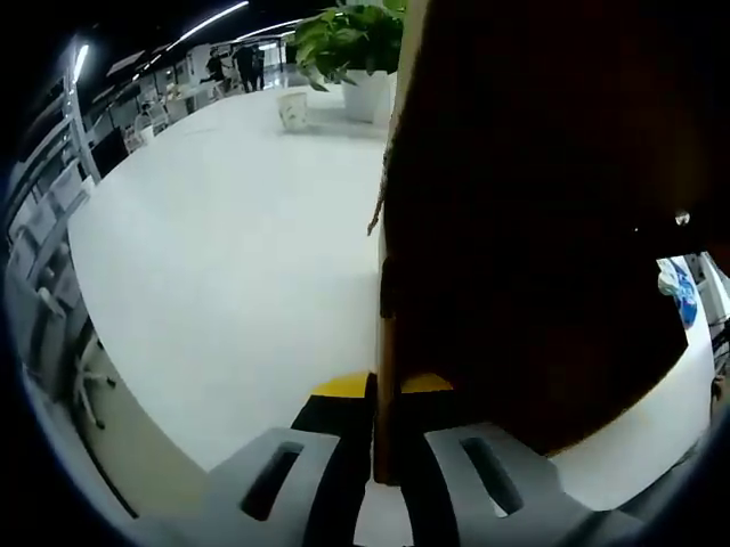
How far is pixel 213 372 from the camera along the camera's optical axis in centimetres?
14.6

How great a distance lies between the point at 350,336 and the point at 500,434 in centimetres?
13.6

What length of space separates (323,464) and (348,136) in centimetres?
48.0

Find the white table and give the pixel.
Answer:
(228, 262)

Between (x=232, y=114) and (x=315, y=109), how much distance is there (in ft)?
1.30

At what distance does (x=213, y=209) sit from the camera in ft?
0.90

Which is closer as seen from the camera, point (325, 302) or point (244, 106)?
point (325, 302)

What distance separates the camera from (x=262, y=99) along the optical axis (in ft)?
2.55

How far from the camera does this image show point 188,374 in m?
0.14

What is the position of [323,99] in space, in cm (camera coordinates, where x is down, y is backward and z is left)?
(-55.2, -65.9, 17.3)

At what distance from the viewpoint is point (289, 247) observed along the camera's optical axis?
0.754 ft

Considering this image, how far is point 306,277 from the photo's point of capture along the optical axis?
208mm

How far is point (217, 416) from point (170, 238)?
24.3 centimetres

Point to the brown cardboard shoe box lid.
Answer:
[536, 228]

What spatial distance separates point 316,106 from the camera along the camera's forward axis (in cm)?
59.5

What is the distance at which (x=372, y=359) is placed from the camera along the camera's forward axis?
16.4cm

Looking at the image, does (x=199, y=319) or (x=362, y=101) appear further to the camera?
(x=362, y=101)

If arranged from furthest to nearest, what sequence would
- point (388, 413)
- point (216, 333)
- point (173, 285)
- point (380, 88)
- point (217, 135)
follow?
point (217, 135) → point (380, 88) → point (173, 285) → point (216, 333) → point (388, 413)

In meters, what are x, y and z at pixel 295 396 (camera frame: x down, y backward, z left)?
(0.091, -0.143, 0.055)
